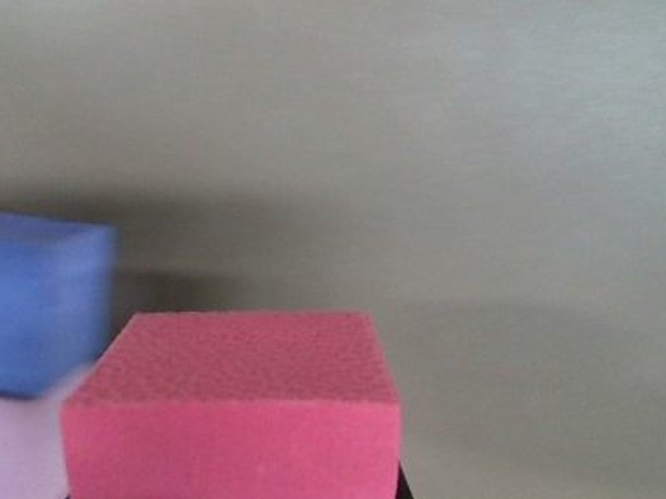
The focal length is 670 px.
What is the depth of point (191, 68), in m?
0.301
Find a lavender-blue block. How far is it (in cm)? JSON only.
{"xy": [7, 288], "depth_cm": 25.9}
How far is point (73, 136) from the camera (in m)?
0.311
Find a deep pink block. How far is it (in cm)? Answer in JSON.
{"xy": [231, 437], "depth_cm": 12.2}
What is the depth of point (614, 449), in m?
0.296
